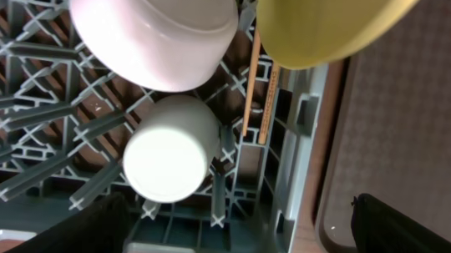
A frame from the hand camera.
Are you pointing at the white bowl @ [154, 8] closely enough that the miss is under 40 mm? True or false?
false
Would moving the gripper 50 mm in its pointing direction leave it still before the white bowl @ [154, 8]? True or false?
true
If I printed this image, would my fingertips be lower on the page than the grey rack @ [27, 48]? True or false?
True.
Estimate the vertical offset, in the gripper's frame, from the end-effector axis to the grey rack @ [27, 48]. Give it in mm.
Should be 28 mm up.
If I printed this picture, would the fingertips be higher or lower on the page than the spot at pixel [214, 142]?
The fingertips are lower in the picture.
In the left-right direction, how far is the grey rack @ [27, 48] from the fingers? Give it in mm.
From here, 152 mm left.
